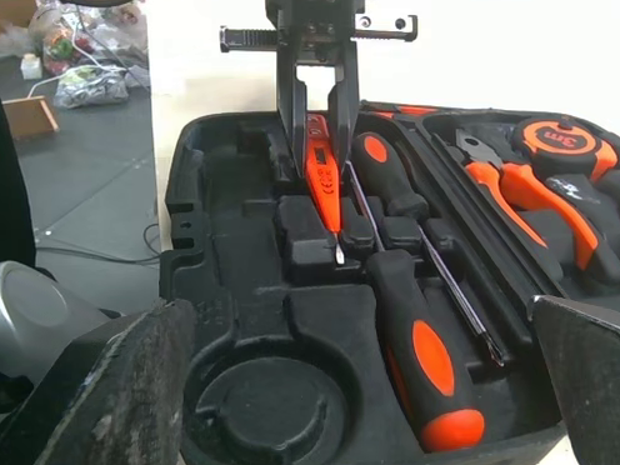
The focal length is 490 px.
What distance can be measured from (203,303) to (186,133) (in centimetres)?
13.2

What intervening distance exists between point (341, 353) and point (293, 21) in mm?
172

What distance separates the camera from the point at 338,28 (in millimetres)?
264

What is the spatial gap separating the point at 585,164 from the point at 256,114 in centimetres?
20.8

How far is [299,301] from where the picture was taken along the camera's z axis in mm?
196

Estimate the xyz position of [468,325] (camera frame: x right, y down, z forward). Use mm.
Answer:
(66, 39, 202)

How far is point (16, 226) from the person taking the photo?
2.846ft

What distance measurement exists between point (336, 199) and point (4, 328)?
0.257 metres

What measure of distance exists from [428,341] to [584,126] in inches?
9.65

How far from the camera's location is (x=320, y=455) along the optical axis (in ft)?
0.497

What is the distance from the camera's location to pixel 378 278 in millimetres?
209

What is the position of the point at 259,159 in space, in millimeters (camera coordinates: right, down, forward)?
(-32, -45, 312)

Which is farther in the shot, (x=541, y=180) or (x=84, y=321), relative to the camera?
(x=84, y=321)

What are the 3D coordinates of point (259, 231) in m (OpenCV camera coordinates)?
(-0.026, 0.000, 0.254)

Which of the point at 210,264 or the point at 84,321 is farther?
the point at 84,321

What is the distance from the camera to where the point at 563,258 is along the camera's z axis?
0.236m

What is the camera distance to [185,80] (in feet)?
1.421

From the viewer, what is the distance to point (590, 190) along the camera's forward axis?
0.908 ft

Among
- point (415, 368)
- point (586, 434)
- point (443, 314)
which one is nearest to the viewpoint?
point (586, 434)

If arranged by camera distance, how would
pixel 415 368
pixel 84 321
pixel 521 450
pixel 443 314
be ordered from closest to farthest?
pixel 521 450, pixel 415 368, pixel 443 314, pixel 84 321

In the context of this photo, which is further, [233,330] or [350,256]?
[350,256]

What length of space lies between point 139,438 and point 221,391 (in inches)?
4.08

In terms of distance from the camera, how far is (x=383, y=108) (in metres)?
0.377
